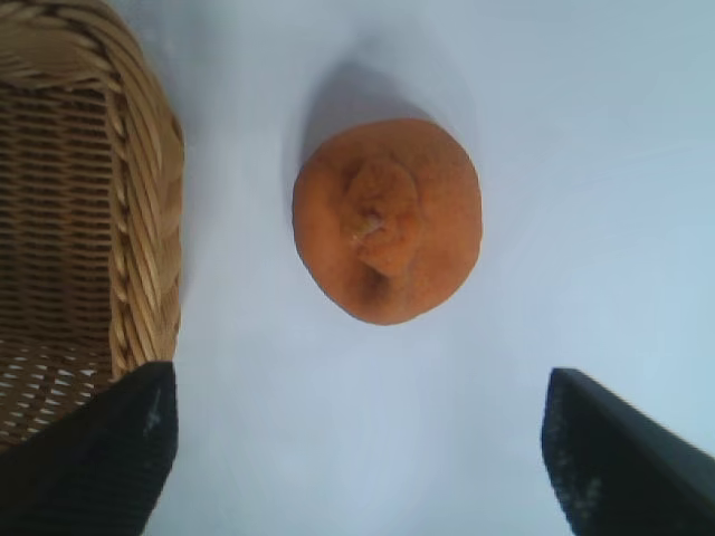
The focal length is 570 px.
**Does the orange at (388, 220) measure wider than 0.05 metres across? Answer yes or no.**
Yes.

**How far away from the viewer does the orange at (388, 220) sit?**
19.2 centimetres.

